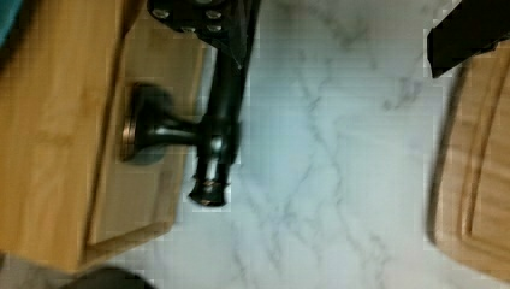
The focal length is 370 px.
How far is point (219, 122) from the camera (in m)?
0.223
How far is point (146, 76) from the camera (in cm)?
22.9
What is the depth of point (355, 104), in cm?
29.7
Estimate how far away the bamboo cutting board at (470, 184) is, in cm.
26.3
